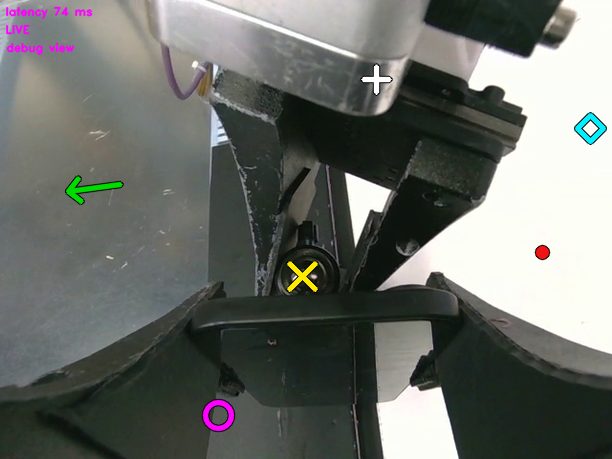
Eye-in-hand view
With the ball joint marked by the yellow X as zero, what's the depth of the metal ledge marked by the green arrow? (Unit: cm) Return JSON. {"value_cm": 31.9}
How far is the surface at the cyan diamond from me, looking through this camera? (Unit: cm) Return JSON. {"value_cm": 37.8}
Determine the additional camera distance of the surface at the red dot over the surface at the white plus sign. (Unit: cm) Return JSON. {"value_cm": 28.1}
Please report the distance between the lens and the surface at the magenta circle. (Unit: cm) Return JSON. {"value_cm": 35.5}
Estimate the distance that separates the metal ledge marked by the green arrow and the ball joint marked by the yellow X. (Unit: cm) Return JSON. {"value_cm": 42.7}
